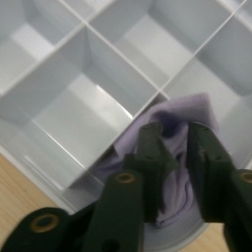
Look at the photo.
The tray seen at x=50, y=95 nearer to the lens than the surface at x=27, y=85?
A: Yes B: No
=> B: No
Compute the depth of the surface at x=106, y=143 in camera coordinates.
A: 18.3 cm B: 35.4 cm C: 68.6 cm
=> A: 18.3 cm
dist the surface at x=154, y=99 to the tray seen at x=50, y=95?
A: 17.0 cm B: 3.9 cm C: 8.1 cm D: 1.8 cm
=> C: 8.1 cm
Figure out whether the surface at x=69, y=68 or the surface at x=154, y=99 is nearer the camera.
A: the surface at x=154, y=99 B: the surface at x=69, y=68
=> A: the surface at x=154, y=99
